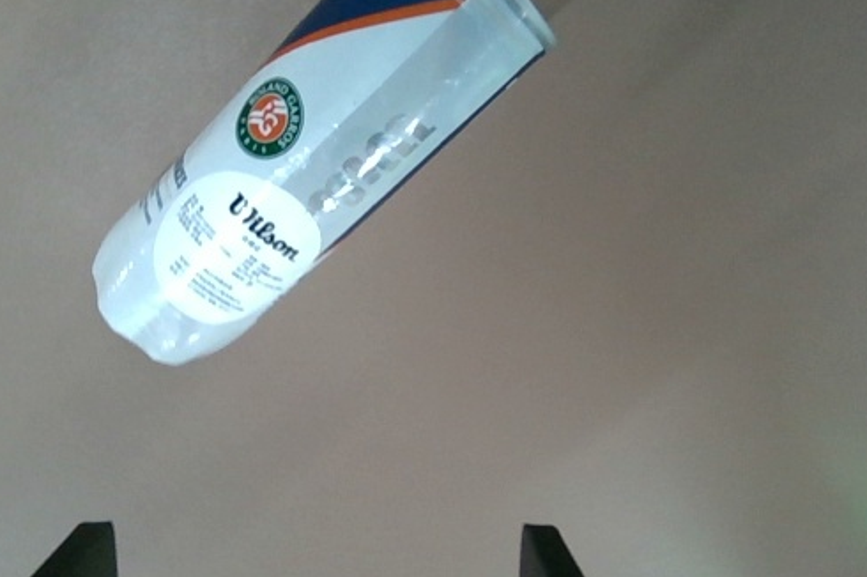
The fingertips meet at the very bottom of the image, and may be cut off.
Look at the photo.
Query: In the photo, does the can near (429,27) appear to the left of the hand?
Result: no
Query: how far forward along the approach axis is the can relative to the finger tips
(Unit: millimeters) Use a full sentence.
Result: The can lies ahead of the gripper tips, along the gripper axis, by 77 mm.
Query: In the wrist cam view, is the can up or down from where the gripper points, and by how much? (Unit: millimeters) Use a full sentence.
Result: Viewed through the wrist-mounted camera, the can is displaced vertically from the gripper's boresight by 148 mm up.
